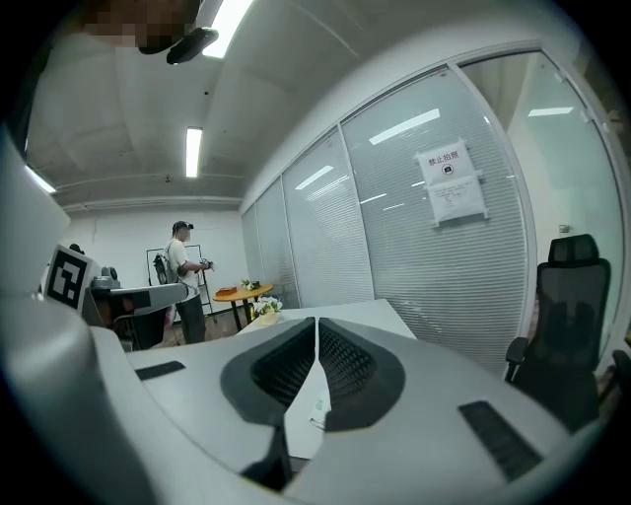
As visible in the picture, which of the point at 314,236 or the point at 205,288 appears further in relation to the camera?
the point at 205,288

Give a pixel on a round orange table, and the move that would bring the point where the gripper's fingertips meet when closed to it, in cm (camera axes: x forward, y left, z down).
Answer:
[237,293], offset (216.2, 131.6, 69.3)

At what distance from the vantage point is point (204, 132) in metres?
2.051

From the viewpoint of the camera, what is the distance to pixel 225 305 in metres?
3.599

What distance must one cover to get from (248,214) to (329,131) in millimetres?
2758

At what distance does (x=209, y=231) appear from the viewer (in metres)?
3.498

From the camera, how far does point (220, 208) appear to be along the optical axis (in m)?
3.718

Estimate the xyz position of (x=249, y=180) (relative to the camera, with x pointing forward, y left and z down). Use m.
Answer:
(3.156, 1.558, -1.622)

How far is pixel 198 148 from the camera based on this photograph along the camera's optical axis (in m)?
1.633

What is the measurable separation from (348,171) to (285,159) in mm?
1224

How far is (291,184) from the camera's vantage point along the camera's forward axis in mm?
1949

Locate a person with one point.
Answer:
(183,281)

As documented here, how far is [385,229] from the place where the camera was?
108.3 centimetres

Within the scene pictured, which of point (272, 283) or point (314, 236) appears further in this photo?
point (272, 283)

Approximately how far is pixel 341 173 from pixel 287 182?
3.240 ft

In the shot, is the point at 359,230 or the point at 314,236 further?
the point at 314,236

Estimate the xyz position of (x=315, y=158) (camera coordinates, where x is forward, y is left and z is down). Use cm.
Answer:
(154.6, 0.2, -103.4)

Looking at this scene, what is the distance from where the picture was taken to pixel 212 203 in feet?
11.805

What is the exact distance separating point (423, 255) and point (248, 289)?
2.503 meters
